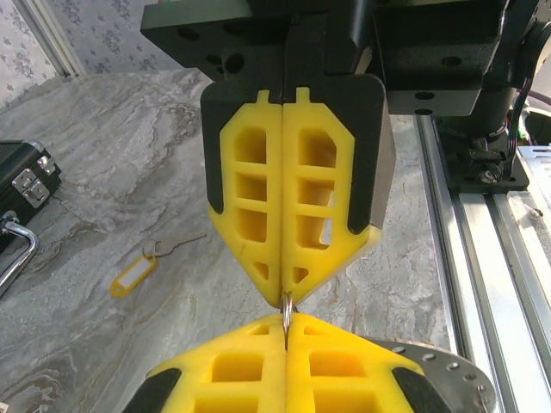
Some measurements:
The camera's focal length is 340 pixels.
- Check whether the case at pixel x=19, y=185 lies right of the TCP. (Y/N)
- N
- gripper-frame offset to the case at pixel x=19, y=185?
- left by 28.5 centimeters, down by 6.2 centimeters and forward by 26.3 centimeters
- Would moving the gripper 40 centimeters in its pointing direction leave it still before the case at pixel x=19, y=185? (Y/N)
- N
